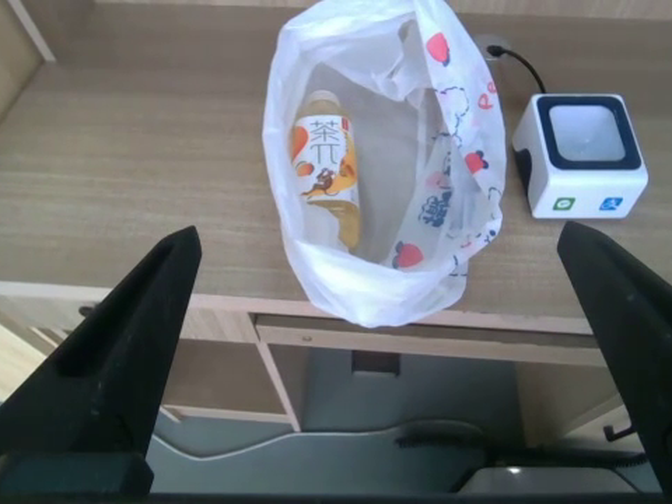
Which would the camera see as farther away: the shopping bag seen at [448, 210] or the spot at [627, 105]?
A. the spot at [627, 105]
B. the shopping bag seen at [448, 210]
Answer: A
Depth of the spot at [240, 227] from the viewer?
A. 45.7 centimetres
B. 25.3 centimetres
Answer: A
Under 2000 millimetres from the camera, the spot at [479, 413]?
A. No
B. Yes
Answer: B
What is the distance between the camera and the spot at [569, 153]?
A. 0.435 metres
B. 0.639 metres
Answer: A
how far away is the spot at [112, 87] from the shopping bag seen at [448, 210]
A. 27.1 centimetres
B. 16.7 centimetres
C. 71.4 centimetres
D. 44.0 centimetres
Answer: D
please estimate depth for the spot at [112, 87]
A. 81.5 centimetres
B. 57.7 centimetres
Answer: B
